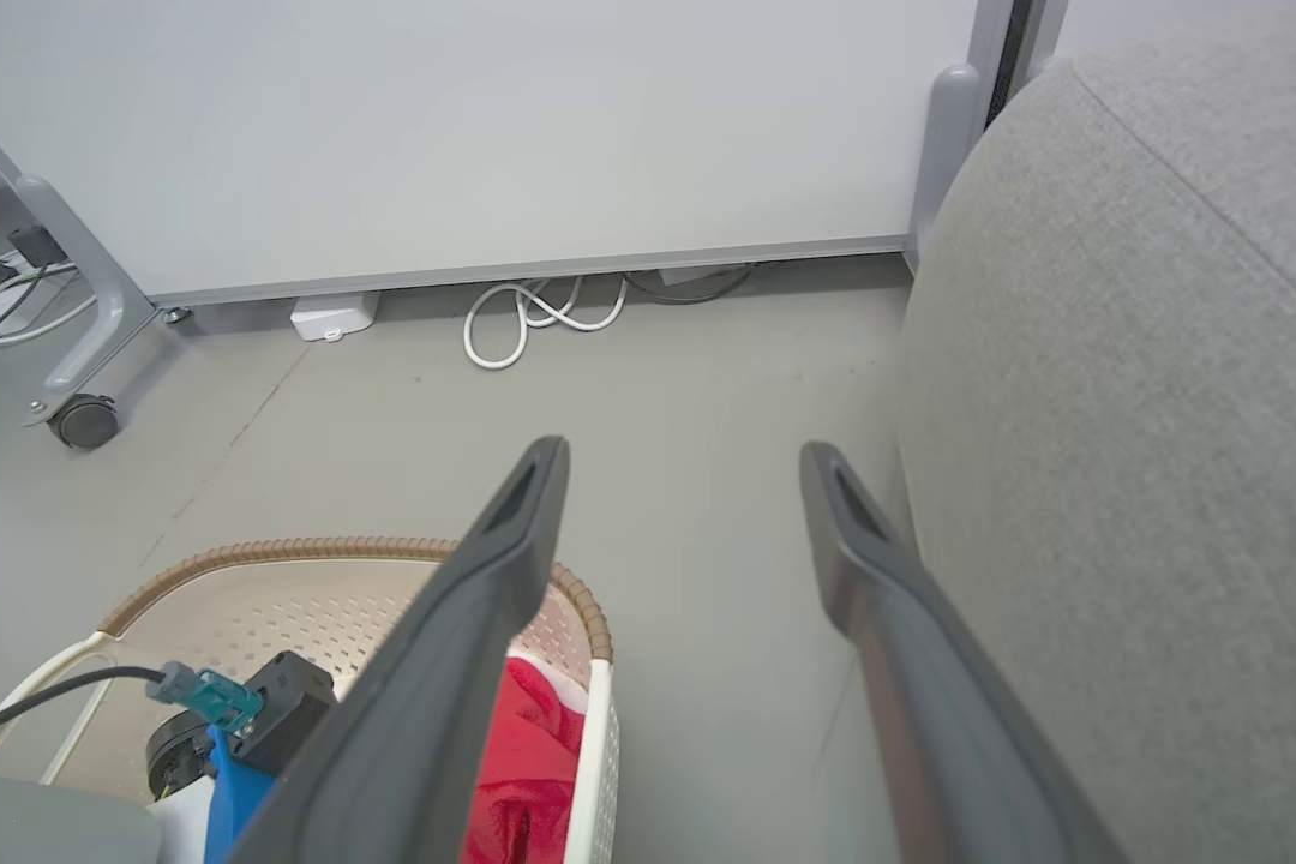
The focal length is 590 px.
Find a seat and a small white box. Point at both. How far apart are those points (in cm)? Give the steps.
Seat: pixel (1186, 421), depth: about 14.0 cm
Small white box: pixel (334, 315), depth: about 72.7 cm
Offset in the image plane: about 58.5 cm
Depth offset = 72.7 - 14.0 = 58.7 cm
Straight-line distance = sqrt(offset in the image plane^2 + depth offset^2) = sqrt(58.5^2 + 58.7^2) = 82.9 cm
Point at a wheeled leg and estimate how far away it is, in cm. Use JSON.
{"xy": [83, 421], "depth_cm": 62.9}
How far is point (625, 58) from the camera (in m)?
0.50
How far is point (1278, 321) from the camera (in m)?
0.13
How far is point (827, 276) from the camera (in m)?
0.72
